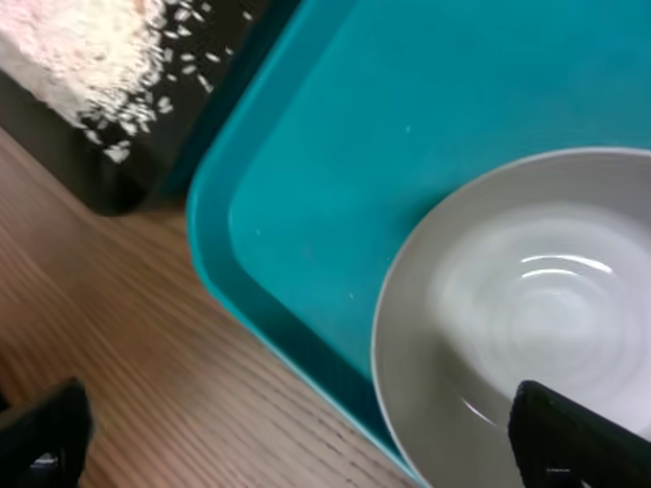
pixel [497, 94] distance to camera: 0.177 m
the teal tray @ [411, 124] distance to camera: 0.186 m
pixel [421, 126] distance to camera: 0.185 m
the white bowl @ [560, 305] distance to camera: 0.168 m
